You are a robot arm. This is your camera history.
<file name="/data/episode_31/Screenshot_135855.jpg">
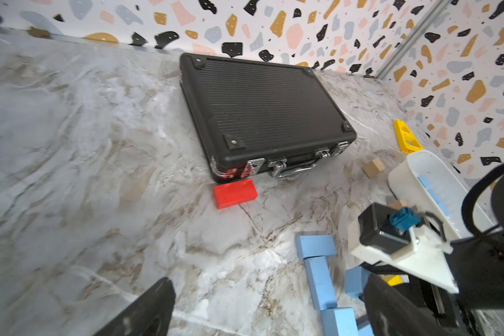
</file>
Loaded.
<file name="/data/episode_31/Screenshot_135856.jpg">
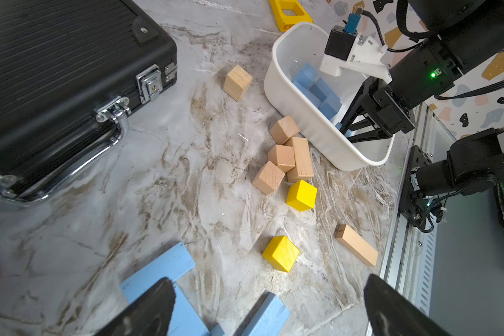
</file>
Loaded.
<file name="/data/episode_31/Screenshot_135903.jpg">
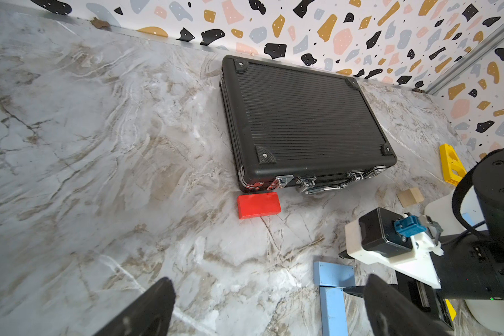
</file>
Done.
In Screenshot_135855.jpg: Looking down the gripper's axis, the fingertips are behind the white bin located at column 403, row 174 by 31.2 cm.
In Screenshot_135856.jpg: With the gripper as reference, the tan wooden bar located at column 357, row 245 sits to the right.
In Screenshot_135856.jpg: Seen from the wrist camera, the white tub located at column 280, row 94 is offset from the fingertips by 1.6 cm right.
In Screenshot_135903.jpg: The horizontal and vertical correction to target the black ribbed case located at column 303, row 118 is 5.6 cm right and 2.7 cm up.
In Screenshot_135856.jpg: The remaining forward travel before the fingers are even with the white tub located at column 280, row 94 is 25.2 cm.
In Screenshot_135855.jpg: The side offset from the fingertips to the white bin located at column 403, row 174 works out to 29.4 cm right.
